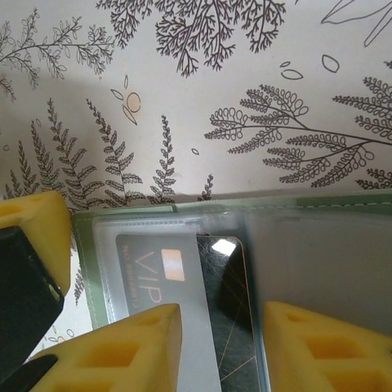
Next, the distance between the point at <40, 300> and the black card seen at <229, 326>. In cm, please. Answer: That's roughly 6.3 cm.
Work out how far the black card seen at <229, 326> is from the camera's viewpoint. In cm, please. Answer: The depth is 10.8 cm.
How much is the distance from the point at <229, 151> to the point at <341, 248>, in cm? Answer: It comes to 4.4 cm.
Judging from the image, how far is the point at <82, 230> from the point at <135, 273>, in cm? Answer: Looks like 3.6 cm.
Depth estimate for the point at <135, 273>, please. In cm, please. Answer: Maybe 13.3 cm.
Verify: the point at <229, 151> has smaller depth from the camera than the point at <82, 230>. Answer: yes
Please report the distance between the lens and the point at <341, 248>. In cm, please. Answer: I'd estimate 8.2 cm.
